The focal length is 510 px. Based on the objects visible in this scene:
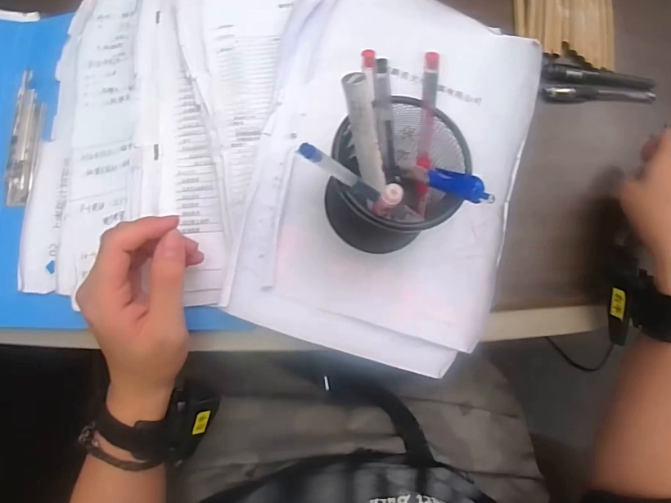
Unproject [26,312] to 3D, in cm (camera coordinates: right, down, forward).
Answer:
(-25.9, 5.0, 36.5)

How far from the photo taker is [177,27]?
1.309ft

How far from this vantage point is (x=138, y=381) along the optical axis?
0.319 meters

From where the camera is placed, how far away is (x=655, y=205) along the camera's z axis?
32.7 centimetres

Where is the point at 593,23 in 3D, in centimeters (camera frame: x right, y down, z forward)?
(28.3, -25.0, 45.8)

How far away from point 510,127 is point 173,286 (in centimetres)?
30.6

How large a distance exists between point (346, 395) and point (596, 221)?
0.307 meters

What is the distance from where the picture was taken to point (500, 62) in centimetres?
42.4

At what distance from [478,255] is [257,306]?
17.8 cm

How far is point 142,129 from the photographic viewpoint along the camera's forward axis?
389mm

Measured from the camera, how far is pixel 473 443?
48.4cm

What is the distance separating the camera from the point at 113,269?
0.288 metres

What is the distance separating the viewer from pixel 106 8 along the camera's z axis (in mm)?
403

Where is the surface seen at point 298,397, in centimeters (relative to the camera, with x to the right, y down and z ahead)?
(-3.8, 15.3, 51.5)

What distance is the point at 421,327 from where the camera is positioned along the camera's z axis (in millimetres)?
381

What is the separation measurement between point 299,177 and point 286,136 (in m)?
0.036
